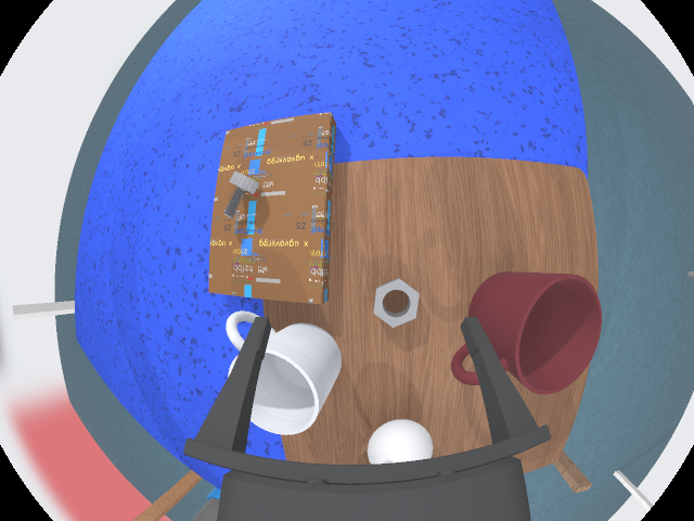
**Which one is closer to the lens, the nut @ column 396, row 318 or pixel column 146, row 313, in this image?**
The nut @ column 396, row 318 is closest.

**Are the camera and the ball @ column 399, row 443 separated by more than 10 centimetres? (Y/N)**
Y

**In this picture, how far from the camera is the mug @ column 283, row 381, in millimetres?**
236 millimetres or so.

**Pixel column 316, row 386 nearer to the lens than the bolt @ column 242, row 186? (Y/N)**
Y

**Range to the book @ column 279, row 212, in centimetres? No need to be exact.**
Close to 23 centimetres.

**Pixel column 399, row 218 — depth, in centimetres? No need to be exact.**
Estimated at 23 centimetres.

